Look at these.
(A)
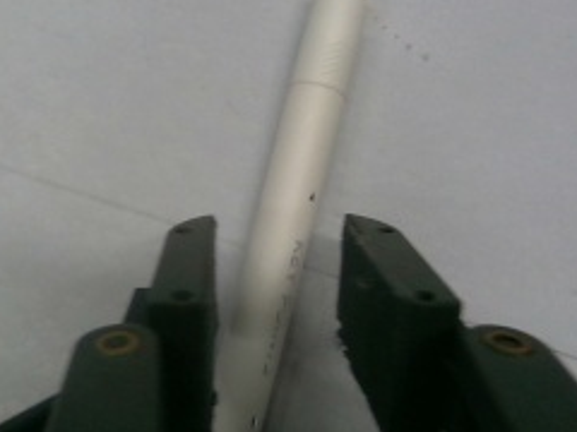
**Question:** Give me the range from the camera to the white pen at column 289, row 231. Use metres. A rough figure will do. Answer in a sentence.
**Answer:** The distance between the lens and the white pen at column 289, row 231 is 0.12 metres.

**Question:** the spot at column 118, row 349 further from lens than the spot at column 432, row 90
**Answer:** no

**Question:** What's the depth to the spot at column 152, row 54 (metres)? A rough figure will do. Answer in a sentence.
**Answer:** In camera coordinates, the spot at column 152, row 54 has a depth of 0.12 metres.

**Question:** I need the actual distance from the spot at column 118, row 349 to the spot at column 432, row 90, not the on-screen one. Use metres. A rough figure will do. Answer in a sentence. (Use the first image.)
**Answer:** The actual distance between the spot at column 118, row 349 and the spot at column 432, row 90 is close to 0.10 metres.

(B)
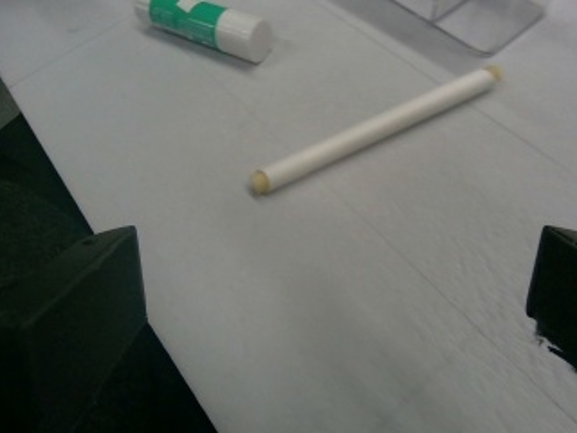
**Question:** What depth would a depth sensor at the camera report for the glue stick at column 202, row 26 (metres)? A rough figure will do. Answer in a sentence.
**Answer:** Seen from the camera, the glue stick at column 202, row 26 lies at a depth of 0.24 metres.

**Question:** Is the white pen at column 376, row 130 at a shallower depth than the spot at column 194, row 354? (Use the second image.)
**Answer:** no

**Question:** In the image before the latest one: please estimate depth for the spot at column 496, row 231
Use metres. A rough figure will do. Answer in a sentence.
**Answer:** The spot at column 496, row 231 appears at a camera distance of 0.12 metres.

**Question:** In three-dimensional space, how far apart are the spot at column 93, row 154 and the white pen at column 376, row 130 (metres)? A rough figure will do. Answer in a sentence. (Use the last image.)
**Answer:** The direct distance between the spot at column 93, row 154 and the white pen at column 376, row 130 works out to 0.16 metres.

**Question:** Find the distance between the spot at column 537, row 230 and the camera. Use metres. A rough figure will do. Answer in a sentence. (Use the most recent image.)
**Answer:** The spot at column 537, row 230 appears at a camera distance of 0.18 metres.

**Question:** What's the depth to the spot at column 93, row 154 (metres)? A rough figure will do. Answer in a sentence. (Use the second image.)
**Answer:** The estimated depth of the spot at column 93, row 154 from the camera is 0.23 metres.

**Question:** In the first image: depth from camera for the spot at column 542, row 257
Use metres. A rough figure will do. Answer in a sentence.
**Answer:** The estimated depth of the spot at column 542, row 257 from the camera is 0.12 metres.

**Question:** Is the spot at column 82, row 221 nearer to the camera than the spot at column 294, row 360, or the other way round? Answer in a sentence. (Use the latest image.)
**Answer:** Looking at the spot at column 294, row 360 and the spot at column 82, row 221, what sits nearer the lens is the spot at column 294, row 360.

